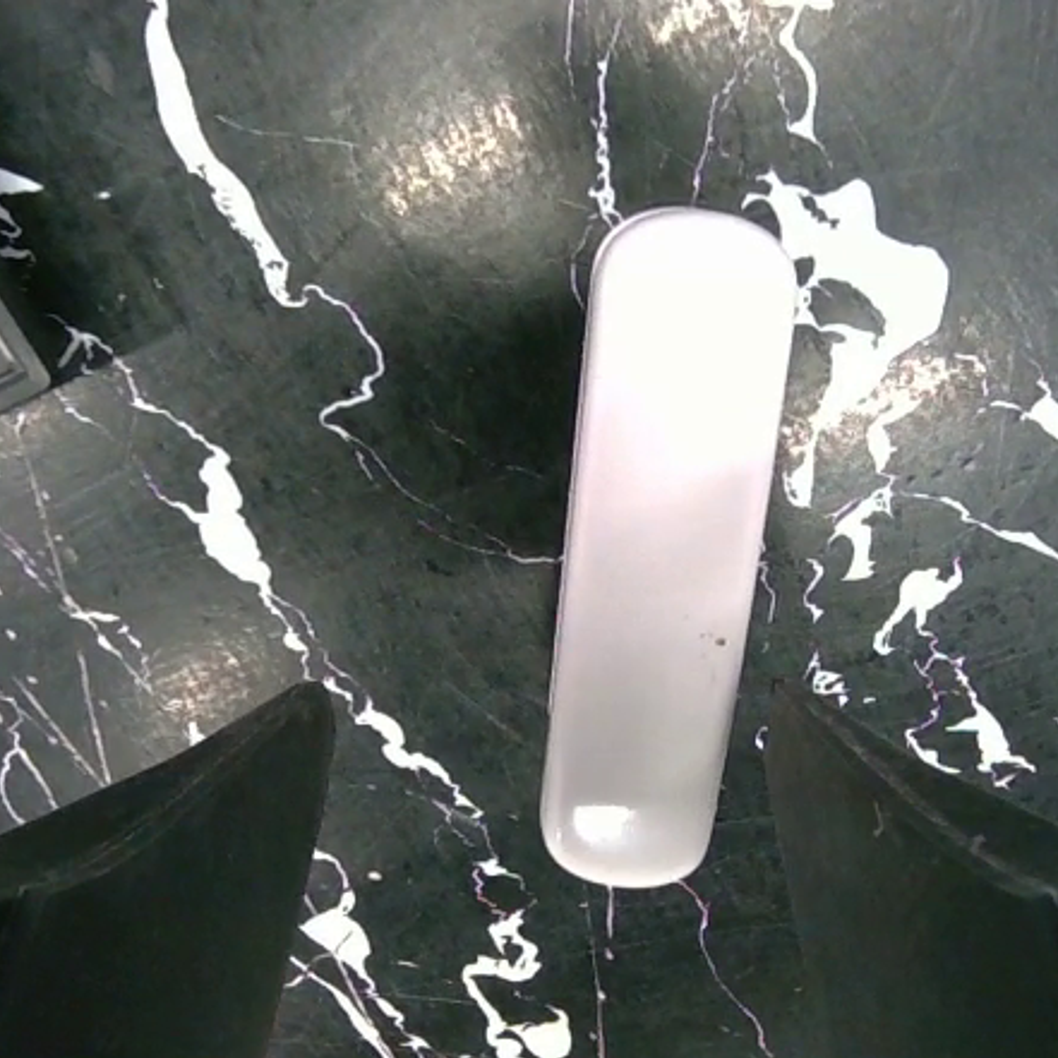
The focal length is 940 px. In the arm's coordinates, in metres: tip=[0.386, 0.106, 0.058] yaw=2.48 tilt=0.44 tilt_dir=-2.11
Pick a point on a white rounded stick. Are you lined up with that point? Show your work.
White rounded stick: at (689, 325)
Spot straight below the gripper: (546, 710)
Gap right in the image ≈ 0.020 m
Gap up in the image ≈ 0.060 m
Image right, in the arm's axes = (cos(yaw), sin(yaw)) = (cos(2.48), sin(2.48)) = (-0.789, 0.614)
Image up, in the arm's axes = (-sin(yaw), cos(yaw)) = (-0.614, -0.789)
Move = gap right × image right + gap up × image up = 0.020 × (-0.789, 0.614) + 0.060 × (-0.614, -0.789) = (-0.053, -0.035) m
Target = tip + move = (0.386, 0.106) + (-0.053, -0.035) = (0.333, 0.071) m
Distance to move = √((-0.053)² + (-0.035)²) = 0.064 m
Lined up (within 0.02 m)? 0.064 ≥ 0.02, so no
